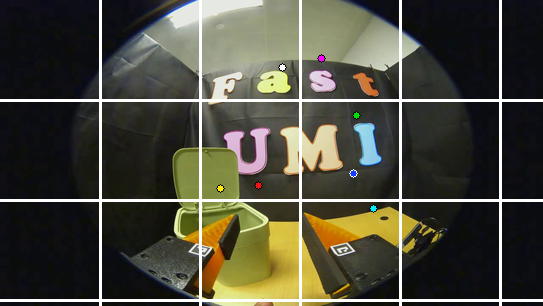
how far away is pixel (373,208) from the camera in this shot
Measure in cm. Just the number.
60.2

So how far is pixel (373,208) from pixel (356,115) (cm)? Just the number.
67.5

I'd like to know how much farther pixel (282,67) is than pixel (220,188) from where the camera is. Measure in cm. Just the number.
41.6

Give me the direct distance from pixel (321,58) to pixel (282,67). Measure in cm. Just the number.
79.1

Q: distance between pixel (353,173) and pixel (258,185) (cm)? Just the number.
56.1

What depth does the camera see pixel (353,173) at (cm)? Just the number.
66.1

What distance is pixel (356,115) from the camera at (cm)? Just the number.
67.4

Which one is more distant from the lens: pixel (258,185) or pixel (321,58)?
pixel (321,58)

